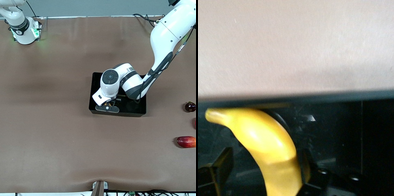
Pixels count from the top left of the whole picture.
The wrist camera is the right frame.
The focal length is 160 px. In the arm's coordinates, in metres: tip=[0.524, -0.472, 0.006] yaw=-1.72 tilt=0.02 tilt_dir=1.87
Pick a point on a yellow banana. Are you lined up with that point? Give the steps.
Yellow banana: pixel (261, 136)
Where the gripper would land: (267, 159)
Gap right in the picture: about -0.001 m
Gap up in the picture: about 0.034 m
Picture right, in the arm's axes = (cos(yaw), sin(yaw)) = (cos(-1.72), sin(-1.72)) = (-0.149, -0.989)
Picture up, in the arm's axes = (-sin(yaw), cos(yaw)) = (0.989, -0.149)
Move = gap right * picture right + gap up * picture up = -0.001 * (-0.149, -0.989) + 0.034 * (0.989, -0.149) = (0.034, -0.004) m
Goal = tip + move = (0.524, -0.472) + (0.034, -0.004) = (0.558, -0.476) m
Length of the move = sqrt(0.034^2 + (-0.004)^2) = 0.034 m
Lined up (within 0.02 m)? 0.034 >= 0.02, so no
